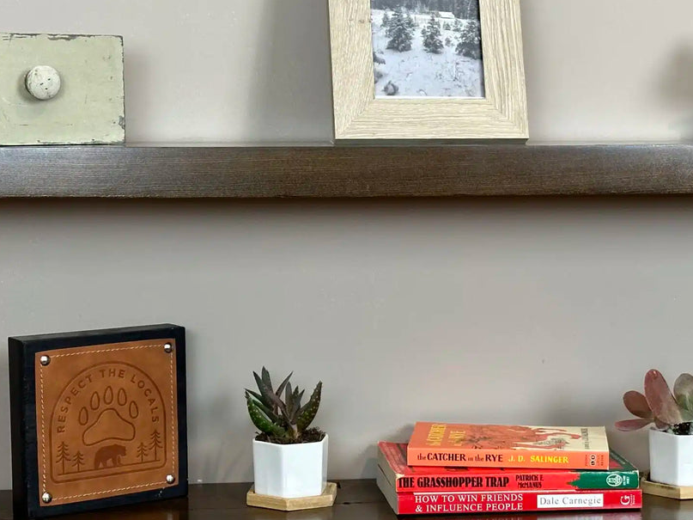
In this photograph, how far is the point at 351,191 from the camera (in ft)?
4.02

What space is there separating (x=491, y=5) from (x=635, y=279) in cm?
37

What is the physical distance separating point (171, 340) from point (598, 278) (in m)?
0.50

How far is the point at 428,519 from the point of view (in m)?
1.26

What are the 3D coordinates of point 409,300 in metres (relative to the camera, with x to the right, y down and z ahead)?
(0.07, 0.05, 1.40)

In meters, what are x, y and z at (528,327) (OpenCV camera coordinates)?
(0.22, 0.08, 1.41)

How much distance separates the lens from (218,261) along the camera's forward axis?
4.53 ft

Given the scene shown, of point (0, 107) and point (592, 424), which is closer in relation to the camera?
point (0, 107)

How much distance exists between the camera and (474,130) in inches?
50.2

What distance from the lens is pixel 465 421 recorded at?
1421 millimetres

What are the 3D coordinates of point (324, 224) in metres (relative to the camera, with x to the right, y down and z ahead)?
(-0.03, -0.04, 1.39)

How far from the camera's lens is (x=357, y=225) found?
139 cm

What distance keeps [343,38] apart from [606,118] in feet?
1.11

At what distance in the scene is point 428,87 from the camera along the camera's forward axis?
1281 mm

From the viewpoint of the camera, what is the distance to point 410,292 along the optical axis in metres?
1.40

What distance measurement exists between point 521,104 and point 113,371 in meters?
0.52

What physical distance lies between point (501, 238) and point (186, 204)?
1.20 feet

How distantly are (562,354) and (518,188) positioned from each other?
27cm

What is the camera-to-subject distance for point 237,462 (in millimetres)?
1405
